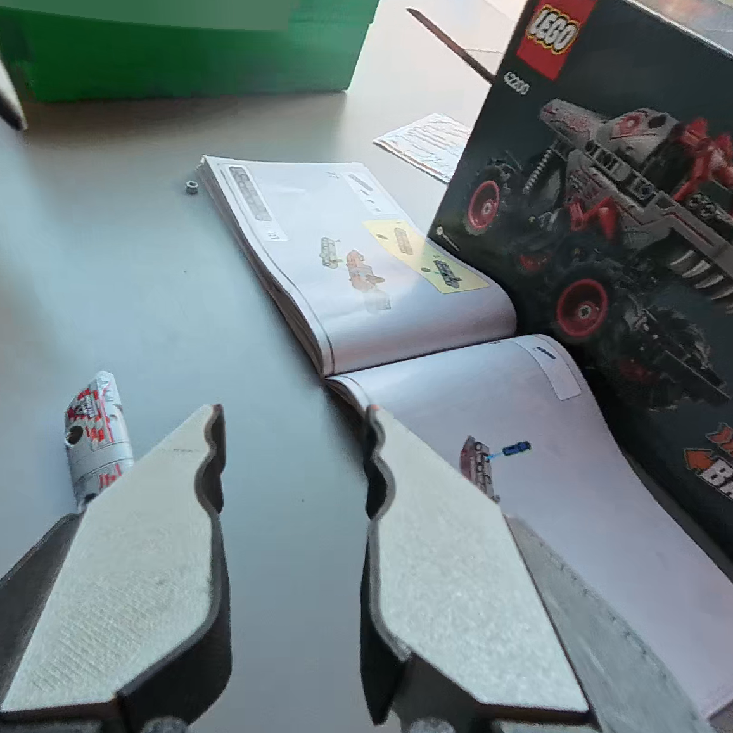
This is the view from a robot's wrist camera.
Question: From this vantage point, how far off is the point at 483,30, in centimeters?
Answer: 76.3cm.

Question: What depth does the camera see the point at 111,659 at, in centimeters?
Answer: 5.8cm.

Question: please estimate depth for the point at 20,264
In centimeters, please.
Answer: 25.1cm.

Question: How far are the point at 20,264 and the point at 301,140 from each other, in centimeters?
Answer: 24.3cm.

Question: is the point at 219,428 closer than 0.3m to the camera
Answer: Yes.

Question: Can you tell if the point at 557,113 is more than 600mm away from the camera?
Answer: No.

